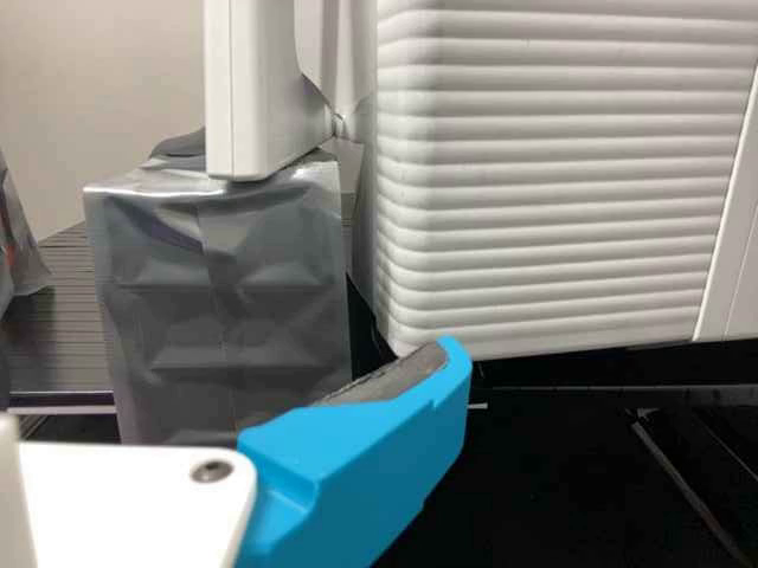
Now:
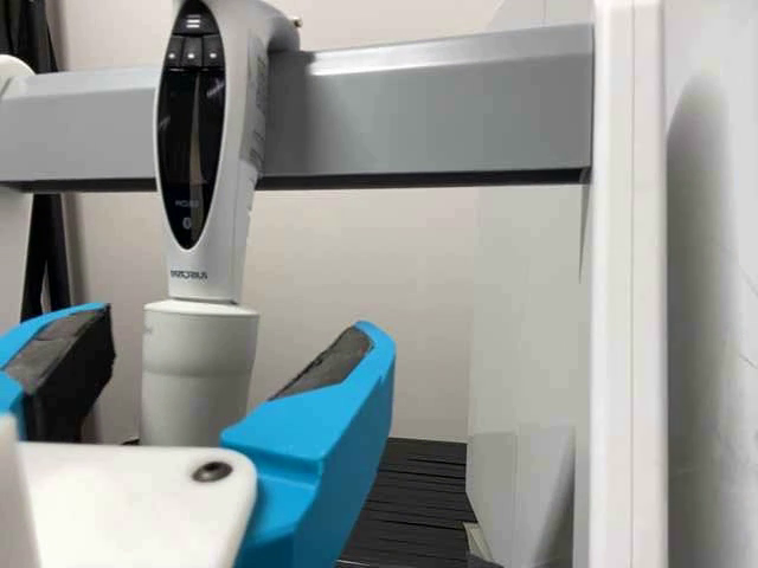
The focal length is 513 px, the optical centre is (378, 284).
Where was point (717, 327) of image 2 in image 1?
out of view
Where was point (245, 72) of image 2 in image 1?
out of view
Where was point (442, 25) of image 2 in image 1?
out of view
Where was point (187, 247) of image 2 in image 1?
out of view
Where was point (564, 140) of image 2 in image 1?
out of view
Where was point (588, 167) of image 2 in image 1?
out of view
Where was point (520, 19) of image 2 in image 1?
out of view
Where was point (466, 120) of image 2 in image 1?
out of view
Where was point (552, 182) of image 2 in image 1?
out of view
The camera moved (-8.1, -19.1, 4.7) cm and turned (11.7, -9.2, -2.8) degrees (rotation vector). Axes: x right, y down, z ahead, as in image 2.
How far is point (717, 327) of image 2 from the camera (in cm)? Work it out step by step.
Same point in image 1: out of view, so can't triangulate
Estimated depth ≈ 17.2 cm
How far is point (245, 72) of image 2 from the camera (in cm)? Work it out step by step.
Same point in image 1: out of view, so can't triangulate
Estimated depth ≈ 17.0 cm
